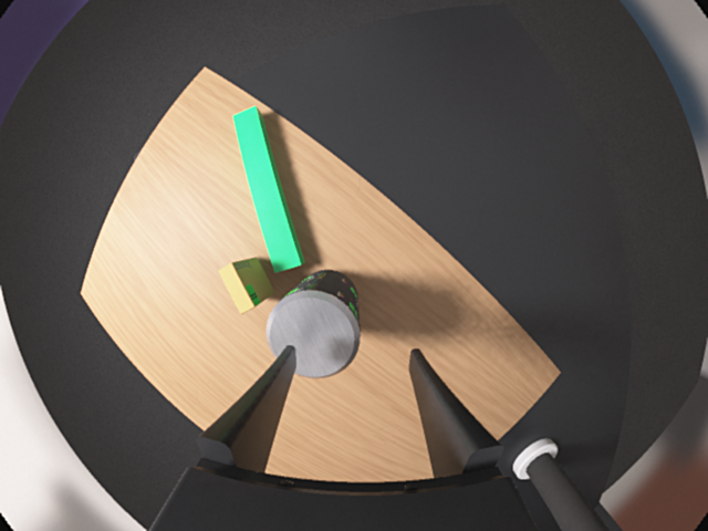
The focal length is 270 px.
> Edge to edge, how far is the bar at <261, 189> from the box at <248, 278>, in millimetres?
18
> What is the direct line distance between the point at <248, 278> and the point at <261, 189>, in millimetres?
92
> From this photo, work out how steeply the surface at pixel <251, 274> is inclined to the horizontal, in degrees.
90
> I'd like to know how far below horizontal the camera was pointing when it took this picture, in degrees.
84
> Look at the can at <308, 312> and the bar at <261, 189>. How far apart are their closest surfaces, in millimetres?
14
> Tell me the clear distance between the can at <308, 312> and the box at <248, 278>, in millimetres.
28
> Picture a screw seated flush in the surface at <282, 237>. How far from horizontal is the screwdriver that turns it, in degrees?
90
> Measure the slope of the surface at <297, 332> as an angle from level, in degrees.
0
